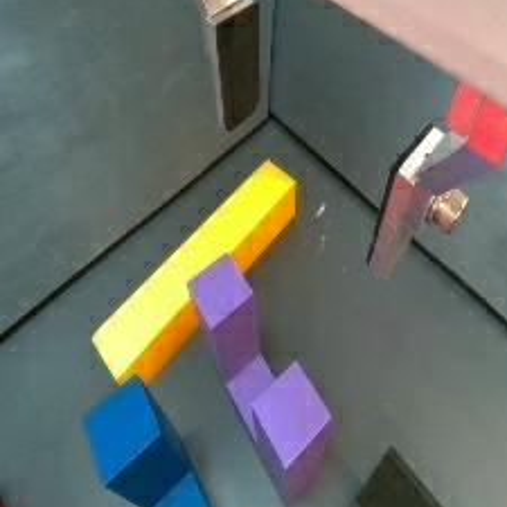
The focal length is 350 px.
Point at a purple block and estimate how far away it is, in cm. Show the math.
Location: (226, 305)
Edge pixels: (211, 267), (247, 364)
Span in pixels = √((247 - 211)² + (364 - 267)²) = 103 px
Actual span ≈ 6.6 cm
Depth = focal length × actual span / span in pixels = 350 × 6.6 / 103 = 22.4 cm
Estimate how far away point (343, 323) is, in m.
0.31
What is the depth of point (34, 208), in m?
0.31
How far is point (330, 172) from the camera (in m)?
0.40
